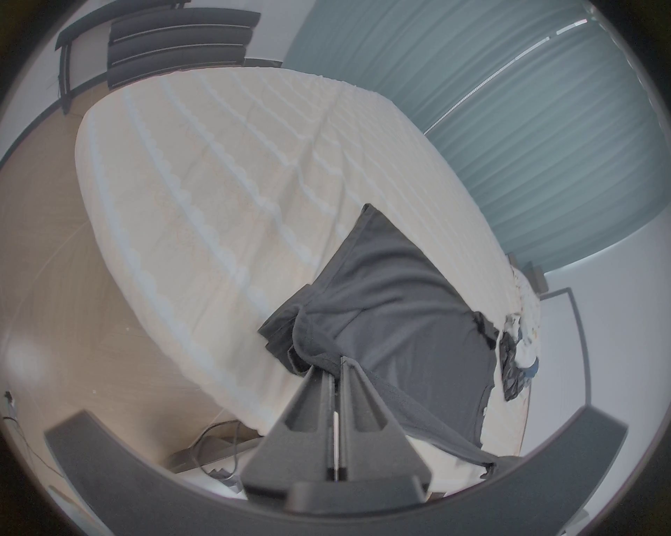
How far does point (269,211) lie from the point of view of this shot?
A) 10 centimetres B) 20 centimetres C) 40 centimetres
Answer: B
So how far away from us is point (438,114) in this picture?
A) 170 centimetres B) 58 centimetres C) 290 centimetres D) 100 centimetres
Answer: D
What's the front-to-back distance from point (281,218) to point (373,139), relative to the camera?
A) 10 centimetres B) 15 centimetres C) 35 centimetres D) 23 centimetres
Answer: D
